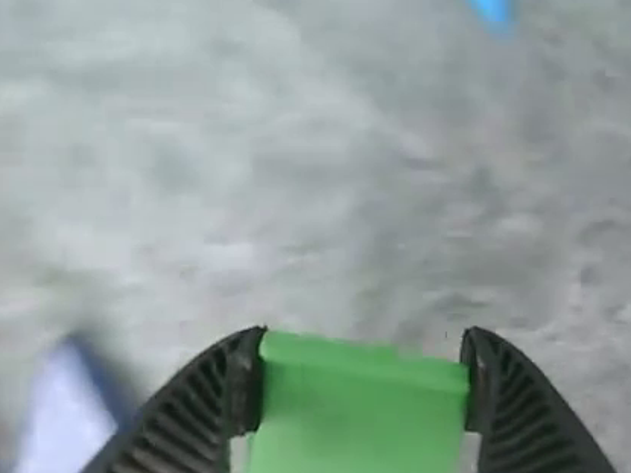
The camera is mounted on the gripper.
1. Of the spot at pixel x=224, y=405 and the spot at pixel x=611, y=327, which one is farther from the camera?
Between the spot at pixel x=224, y=405 and the spot at pixel x=611, y=327, the one that lies farther from the camera is the spot at pixel x=611, y=327.
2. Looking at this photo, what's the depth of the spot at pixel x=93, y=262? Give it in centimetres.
Seen from the camera, the spot at pixel x=93, y=262 lies at a depth of 15.7cm.
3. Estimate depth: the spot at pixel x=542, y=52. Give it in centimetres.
The range from the camera to the spot at pixel x=542, y=52 is 13.8cm.
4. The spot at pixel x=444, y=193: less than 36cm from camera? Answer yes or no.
yes
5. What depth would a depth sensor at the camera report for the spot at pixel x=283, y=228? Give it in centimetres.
The camera sees the spot at pixel x=283, y=228 at a depth of 15.3cm.
